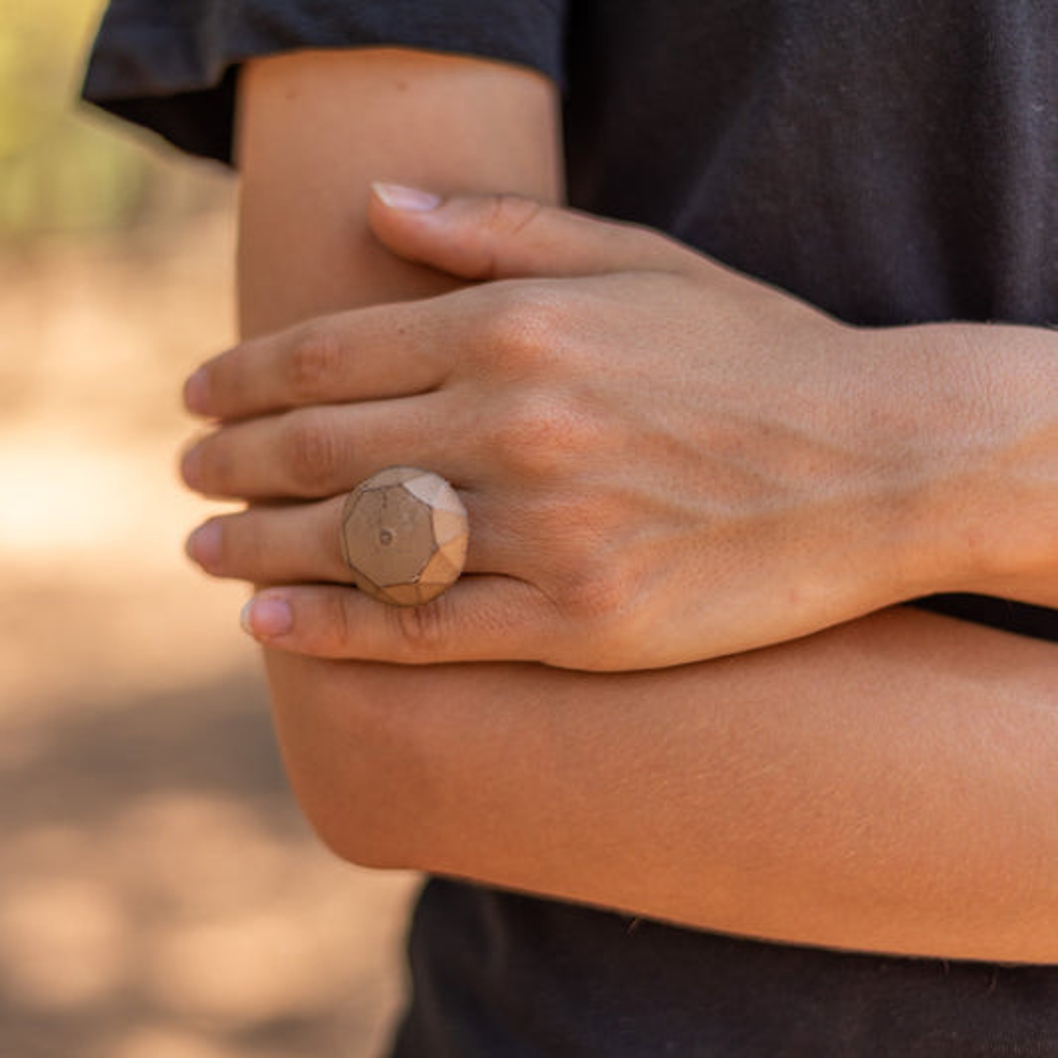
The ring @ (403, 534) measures 3.1 cm across.
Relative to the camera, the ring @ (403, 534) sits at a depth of 52.0 cm.
